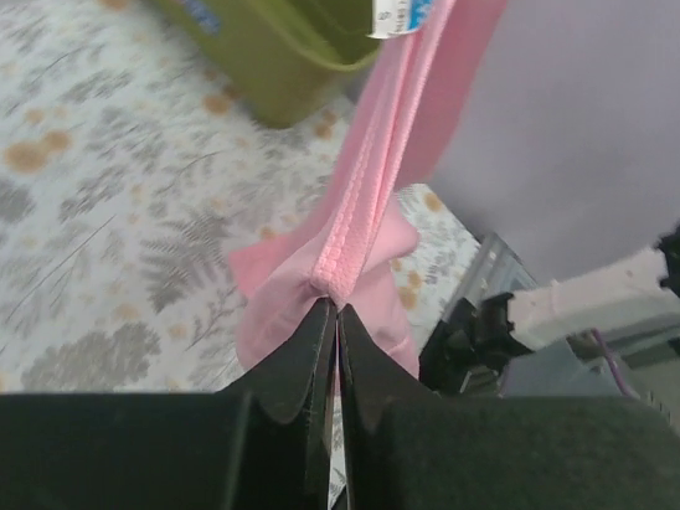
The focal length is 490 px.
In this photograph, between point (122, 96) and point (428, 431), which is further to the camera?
point (122, 96)

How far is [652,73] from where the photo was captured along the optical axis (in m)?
0.66

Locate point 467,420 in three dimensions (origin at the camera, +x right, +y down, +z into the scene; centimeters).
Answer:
(0.8, 1.1, 3.2)

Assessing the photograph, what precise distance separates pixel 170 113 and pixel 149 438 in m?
0.69

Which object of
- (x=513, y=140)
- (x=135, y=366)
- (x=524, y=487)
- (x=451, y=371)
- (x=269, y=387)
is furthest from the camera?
(x=513, y=140)

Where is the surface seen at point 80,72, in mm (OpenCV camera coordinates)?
(-328, -230, 605)

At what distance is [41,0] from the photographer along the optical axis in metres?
0.62

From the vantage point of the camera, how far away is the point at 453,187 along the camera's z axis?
0.92 metres

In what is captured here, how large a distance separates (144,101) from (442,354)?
552 mm

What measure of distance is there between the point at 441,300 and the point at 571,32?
43.7 cm

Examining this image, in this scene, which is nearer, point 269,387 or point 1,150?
point 269,387

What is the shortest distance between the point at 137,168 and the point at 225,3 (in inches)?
9.36

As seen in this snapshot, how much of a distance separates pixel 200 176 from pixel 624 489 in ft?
2.14

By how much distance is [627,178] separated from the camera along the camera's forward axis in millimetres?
763

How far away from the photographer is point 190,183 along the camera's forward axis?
0.63 metres

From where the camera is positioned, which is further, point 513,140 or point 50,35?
point 513,140

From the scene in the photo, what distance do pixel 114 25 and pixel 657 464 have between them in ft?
2.58

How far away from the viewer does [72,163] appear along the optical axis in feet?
1.82

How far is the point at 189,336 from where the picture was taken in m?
0.55

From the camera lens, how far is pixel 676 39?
629 millimetres

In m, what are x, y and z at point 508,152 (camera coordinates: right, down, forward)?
(0.288, -0.177, 0.832)

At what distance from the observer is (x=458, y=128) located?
2.776ft

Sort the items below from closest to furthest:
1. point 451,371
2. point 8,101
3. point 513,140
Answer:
point 8,101
point 451,371
point 513,140
